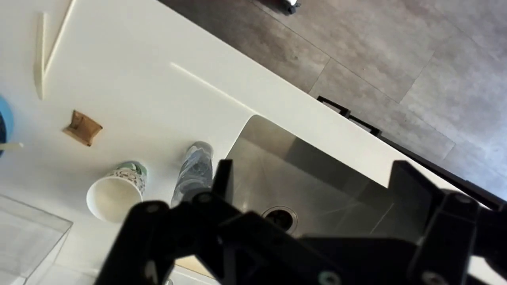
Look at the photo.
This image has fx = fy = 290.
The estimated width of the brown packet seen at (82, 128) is 0.048 m.
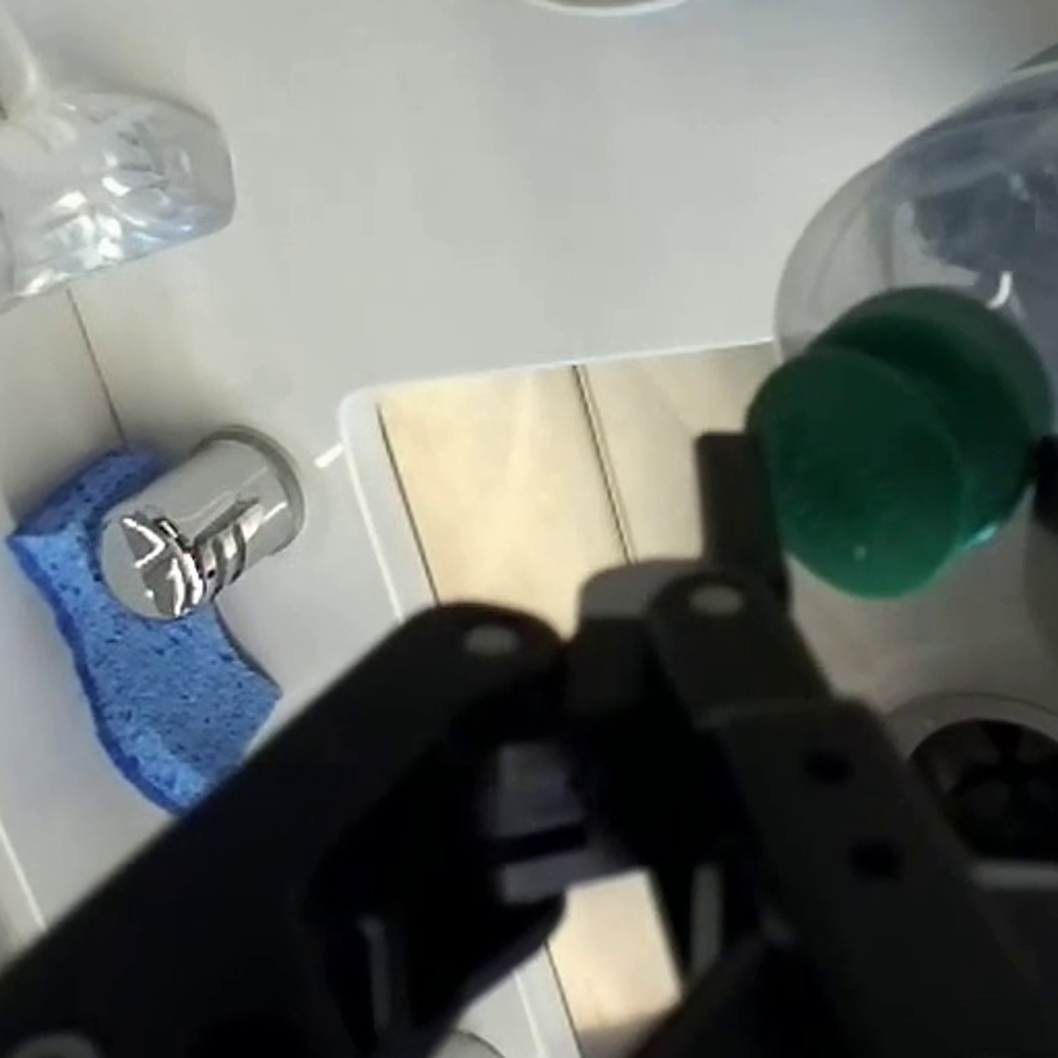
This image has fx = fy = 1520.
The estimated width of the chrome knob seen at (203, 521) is 0.041 m.
